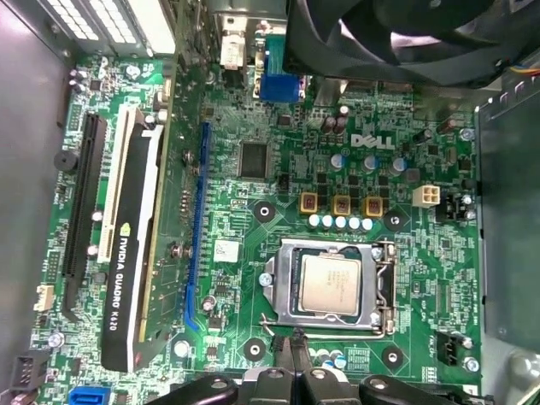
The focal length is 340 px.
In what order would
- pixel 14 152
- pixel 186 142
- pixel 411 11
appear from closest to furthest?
pixel 411 11 → pixel 186 142 → pixel 14 152

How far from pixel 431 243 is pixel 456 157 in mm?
54

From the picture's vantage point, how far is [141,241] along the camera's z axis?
11.8 cm

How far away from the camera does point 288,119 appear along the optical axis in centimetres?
20.2

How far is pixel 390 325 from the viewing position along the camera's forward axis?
182 mm

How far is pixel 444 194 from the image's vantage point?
19.7cm

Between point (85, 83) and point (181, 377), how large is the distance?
0.178 m

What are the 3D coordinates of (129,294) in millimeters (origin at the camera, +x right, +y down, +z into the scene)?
(-48, 31, 115)

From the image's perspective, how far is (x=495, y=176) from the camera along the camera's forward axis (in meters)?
0.198

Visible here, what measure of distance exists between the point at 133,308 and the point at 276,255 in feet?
0.295

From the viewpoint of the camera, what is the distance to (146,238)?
11.9cm

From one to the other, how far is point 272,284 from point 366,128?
10.8 centimetres

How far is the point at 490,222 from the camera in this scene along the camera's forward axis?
0.199 metres

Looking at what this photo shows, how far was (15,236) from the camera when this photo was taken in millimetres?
174

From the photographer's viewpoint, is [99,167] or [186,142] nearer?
[186,142]

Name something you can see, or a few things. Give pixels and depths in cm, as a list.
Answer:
- motherboard (278, 182): 19.4 cm
- socket (333, 285): 18.2 cm

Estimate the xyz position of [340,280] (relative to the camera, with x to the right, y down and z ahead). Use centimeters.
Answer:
(3.8, 4.2, 18.2)

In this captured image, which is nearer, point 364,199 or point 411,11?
point 411,11
